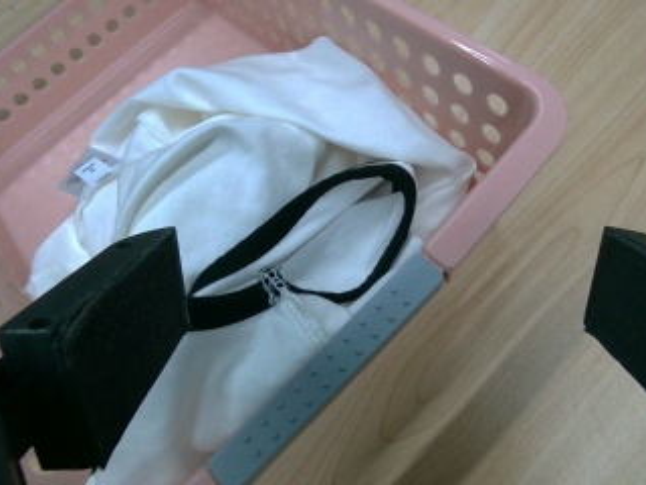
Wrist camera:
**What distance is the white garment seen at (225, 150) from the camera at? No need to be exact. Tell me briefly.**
Approximately 7 inches.

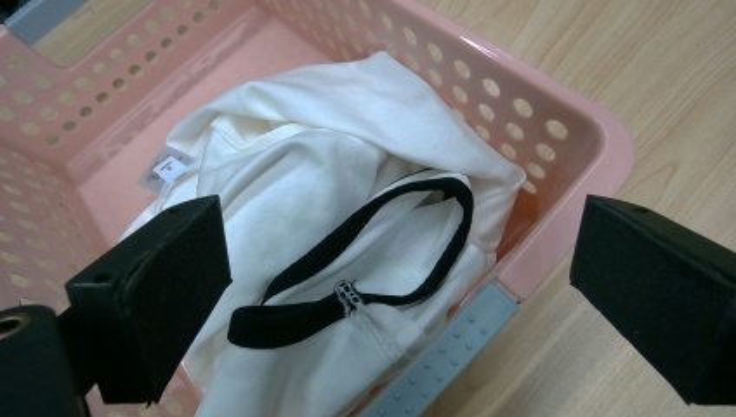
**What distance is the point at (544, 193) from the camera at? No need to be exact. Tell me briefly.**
Approximately 7 inches.

